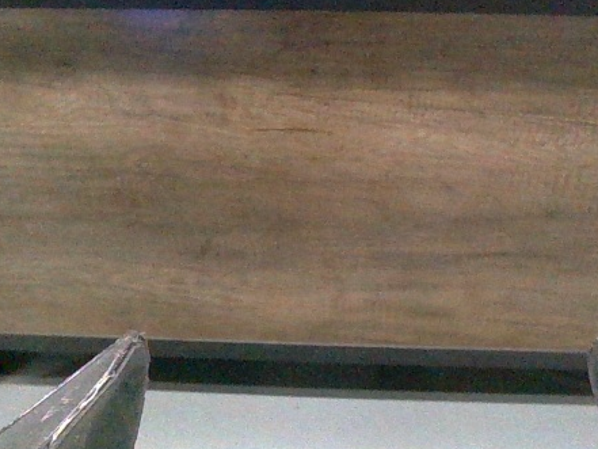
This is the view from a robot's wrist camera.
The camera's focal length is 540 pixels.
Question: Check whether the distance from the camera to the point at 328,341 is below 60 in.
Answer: yes

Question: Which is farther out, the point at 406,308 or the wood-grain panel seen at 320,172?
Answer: point at 406,308

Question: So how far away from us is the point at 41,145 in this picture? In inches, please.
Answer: 21.8

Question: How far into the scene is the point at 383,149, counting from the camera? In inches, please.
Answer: 20.9

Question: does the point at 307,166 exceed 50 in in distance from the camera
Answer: no

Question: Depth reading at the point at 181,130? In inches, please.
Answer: 21.1

